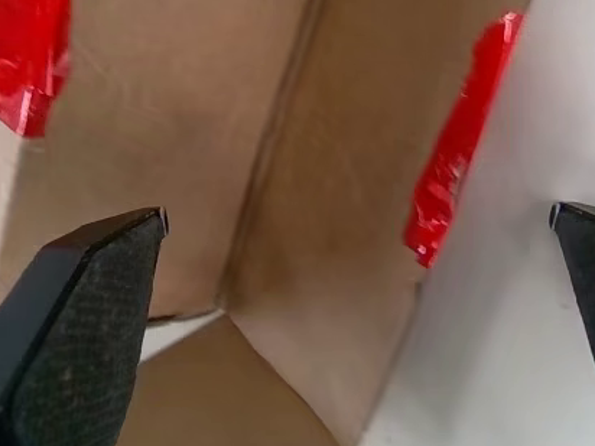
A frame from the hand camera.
How far away from the viewer does the surface at (332, 20) sit, in centimeters? Digits only. -> 12.0
The surface at (97, 360) and the surface at (546, 325): which one is nearer to the camera? -> surface at (97, 360)
How far does the surface at (357, 422) lie from the point of view of this shot, in centimeters? Digits only. -> 12.4
So how far away from us is the surface at (243, 146) in this picture, in centimeters? Digits only. -> 12.9
how far apart the surface at (243, 146) and the surface at (357, 422)
Answer in centimeters. Digits only. -> 6.5
I need the actual distance from the surface at (332, 20) to the surface at (311, 107), not the on-screen one. Answer in centimeters. Digits only. -> 1.9
